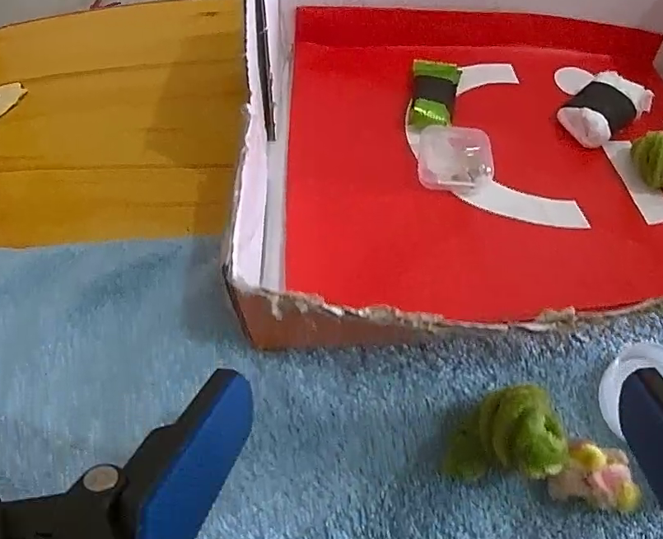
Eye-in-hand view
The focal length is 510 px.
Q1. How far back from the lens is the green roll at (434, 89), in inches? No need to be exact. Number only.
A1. 10

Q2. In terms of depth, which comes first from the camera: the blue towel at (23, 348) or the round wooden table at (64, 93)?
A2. blue towel

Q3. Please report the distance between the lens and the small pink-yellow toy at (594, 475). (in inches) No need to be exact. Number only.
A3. 5

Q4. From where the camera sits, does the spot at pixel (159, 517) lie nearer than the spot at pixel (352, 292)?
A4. yes

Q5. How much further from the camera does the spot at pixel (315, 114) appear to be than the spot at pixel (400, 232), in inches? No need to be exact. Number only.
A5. 2

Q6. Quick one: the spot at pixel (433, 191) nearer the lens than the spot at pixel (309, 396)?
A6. no

